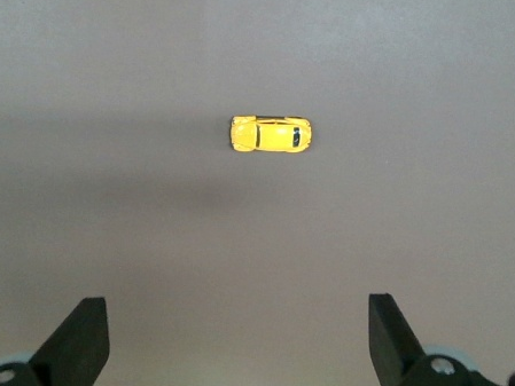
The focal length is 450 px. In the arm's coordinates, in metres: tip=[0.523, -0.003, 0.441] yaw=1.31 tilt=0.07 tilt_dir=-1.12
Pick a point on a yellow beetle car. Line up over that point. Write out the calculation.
Yellow beetle car: at (270, 133)
Spot straight below the gripper: (274, 135)
Error right in the image ≈ -0.005 m
Error up in the image ≈ 0.002 m
Image right, in the arm's axes = (cos(yaw), sin(yaw)) = (cos(1.31), sin(1.31)) = (0.258, 0.966)
Image up, in the arm's axes = (-sin(yaw), cos(yaw)) = (-0.966, 0.258)
Move = error right · image right + error up · image up = -0.005 · (0.258, 0.966) + 0.002 · (-0.966, 0.258) = (-0.003, -0.004) m
Target = tip + move = (0.523, -0.003) + (-0.003, -0.004) = (0.520, -0.007) m
Distance to move = √((-0.003)² + (-0.004)²) = 0.005 m
Lined up already (within 0.02 m)? 0.005 < 0.02, so yes
